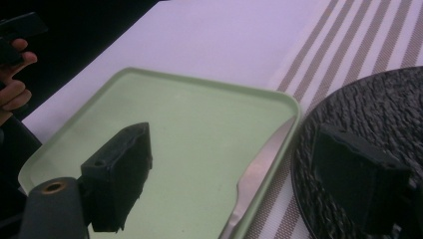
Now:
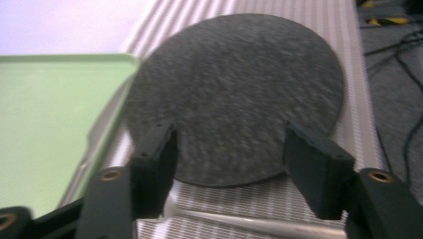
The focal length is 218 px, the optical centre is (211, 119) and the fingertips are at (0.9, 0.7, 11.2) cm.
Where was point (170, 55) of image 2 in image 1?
[346, 108]
